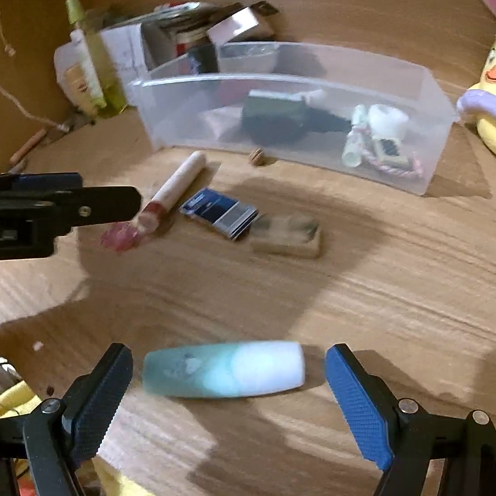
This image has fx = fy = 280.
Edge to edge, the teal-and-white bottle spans 0.025 meters.
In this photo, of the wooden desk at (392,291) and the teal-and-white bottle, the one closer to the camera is the teal-and-white bottle.
